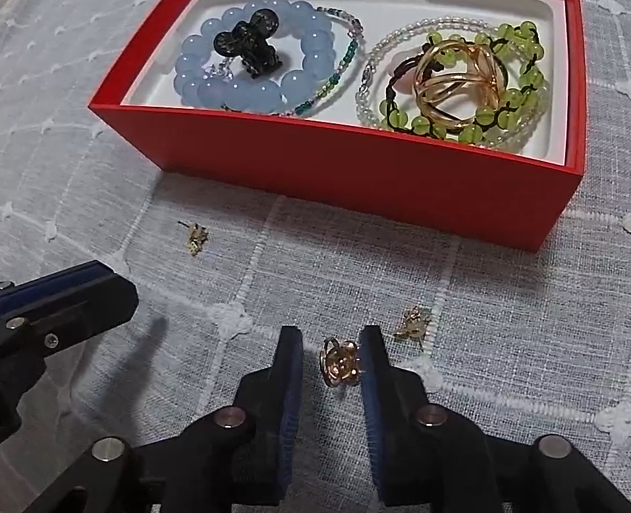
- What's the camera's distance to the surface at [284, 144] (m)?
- 0.121 m.
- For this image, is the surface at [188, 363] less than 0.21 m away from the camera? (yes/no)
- Yes.
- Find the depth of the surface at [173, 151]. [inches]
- 6.3 in.
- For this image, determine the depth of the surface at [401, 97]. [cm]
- 12.1 cm.
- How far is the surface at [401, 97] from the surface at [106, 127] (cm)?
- 18.7 cm.
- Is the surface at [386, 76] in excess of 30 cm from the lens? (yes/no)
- No.
